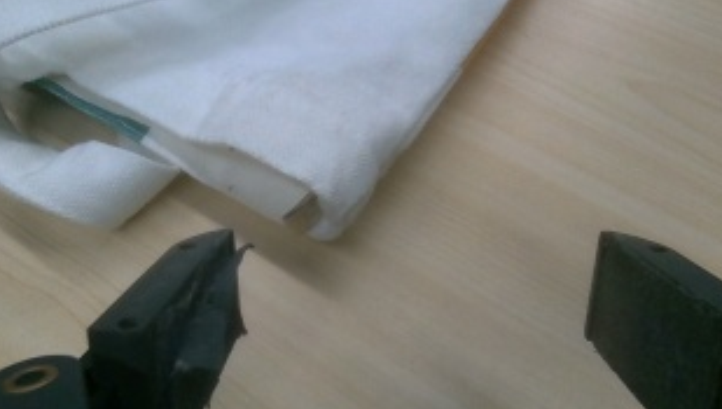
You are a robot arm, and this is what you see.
The point at [524, 377] sits 5 in from the camera.
A straight line from the point at [426, 134] to the point at [365, 92] would be 1 in long.
The depth of the point at [398, 232] is 6 in.
Relative to the camera, the point at [424, 358] sits at a depth of 5 in.
From the viewpoint of this photo, the point at [662, 146] is 7 in away.
